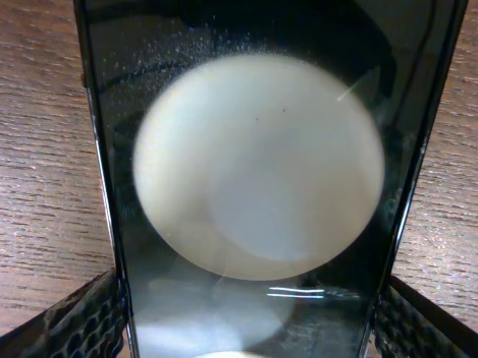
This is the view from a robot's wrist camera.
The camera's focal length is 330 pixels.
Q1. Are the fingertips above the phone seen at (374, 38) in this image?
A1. no

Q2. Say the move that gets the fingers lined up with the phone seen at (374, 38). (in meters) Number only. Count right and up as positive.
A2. 0.024, 0.068

